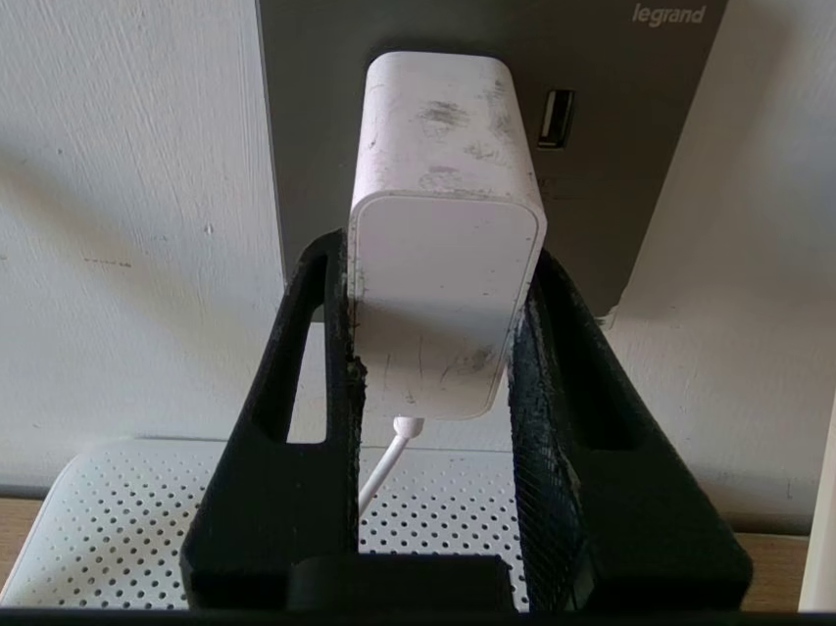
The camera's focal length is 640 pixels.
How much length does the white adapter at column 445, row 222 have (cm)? I'd say 6.9 cm.
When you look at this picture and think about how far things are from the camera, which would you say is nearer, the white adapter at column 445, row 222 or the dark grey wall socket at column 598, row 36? The white adapter, it seems.
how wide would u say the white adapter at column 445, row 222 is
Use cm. Close to 3.0 cm.
